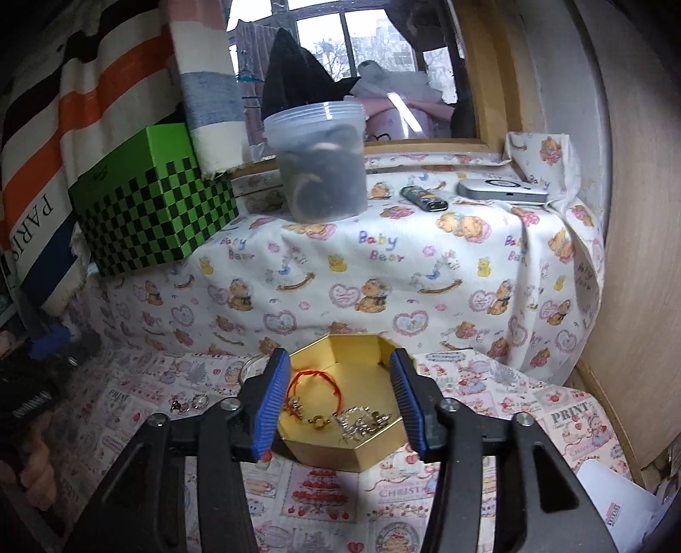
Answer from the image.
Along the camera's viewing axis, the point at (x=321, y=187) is 21 cm out.
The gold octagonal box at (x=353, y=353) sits 25 cm from the camera.
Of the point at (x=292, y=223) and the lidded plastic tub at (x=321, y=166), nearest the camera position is the lidded plastic tub at (x=321, y=166).
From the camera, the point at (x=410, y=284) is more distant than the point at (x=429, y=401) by 15 cm.
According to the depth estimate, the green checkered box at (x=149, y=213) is 19 cm from the camera.
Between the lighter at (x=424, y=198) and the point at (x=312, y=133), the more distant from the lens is the lighter at (x=424, y=198).
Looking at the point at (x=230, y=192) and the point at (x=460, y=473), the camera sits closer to the point at (x=460, y=473).
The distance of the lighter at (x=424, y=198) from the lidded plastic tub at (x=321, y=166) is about 9 cm.
